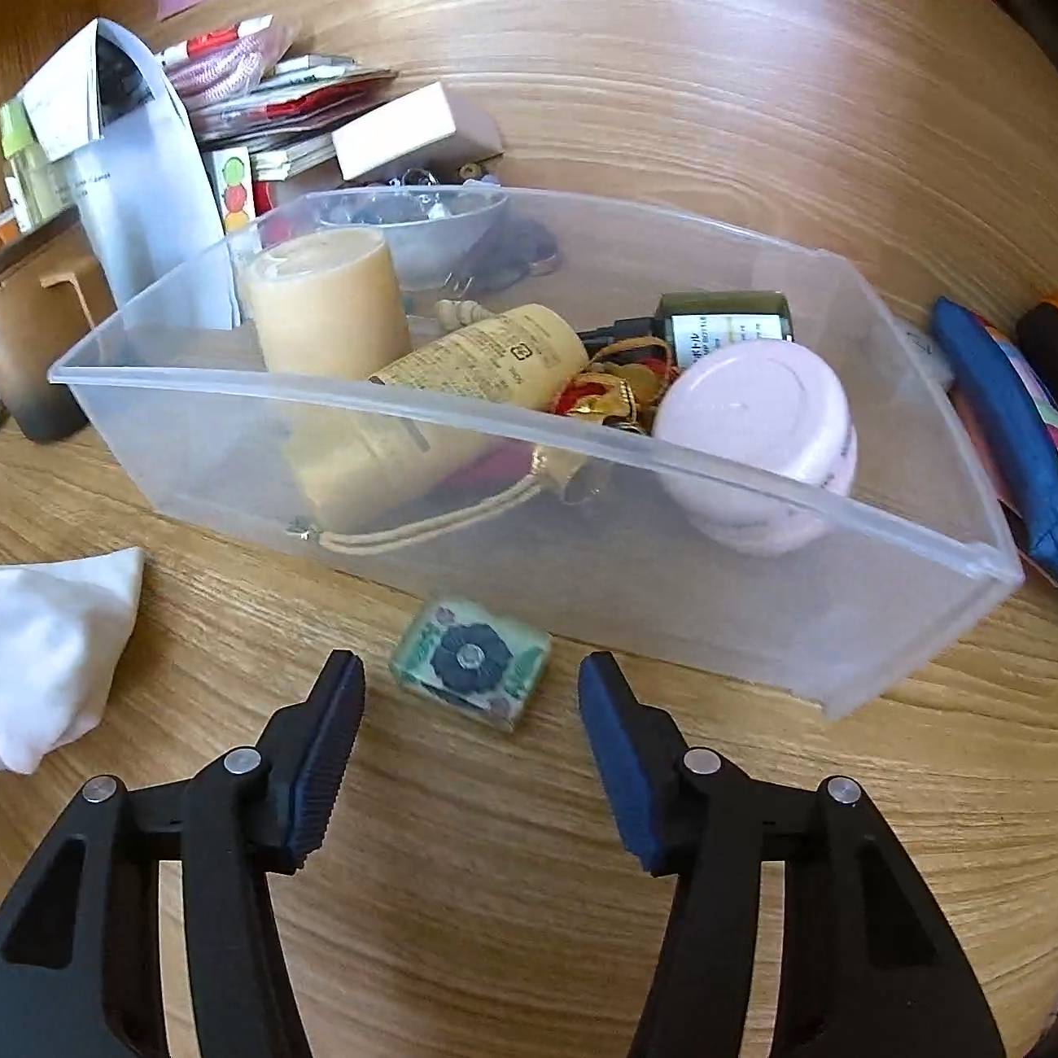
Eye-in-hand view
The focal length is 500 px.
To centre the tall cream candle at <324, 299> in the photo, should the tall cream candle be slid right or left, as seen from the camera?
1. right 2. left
1.

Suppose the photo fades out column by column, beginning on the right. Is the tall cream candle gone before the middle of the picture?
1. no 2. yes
1.

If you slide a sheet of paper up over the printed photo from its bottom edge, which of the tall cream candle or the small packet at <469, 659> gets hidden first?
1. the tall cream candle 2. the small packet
2.

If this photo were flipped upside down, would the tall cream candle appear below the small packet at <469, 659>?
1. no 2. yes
2.

